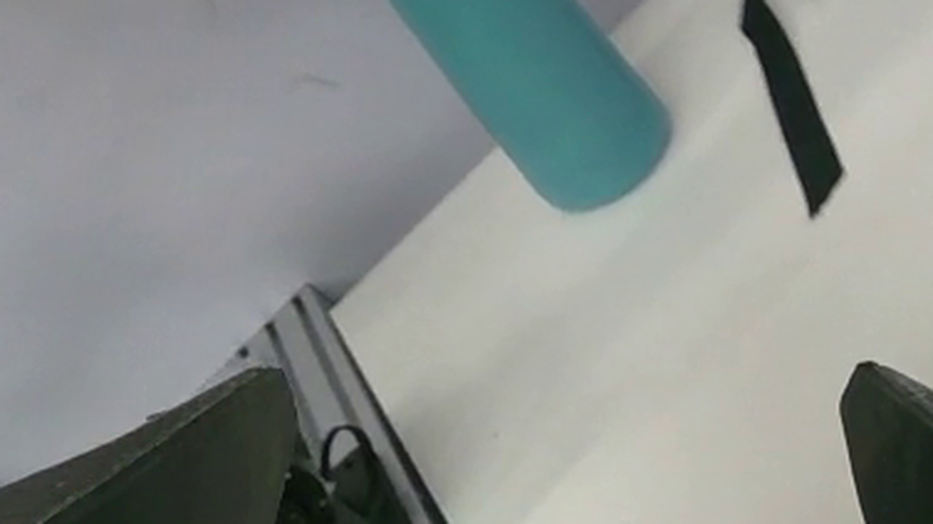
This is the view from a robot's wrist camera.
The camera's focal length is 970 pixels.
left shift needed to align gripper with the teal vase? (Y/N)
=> Y
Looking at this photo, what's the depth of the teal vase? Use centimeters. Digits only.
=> 55.6
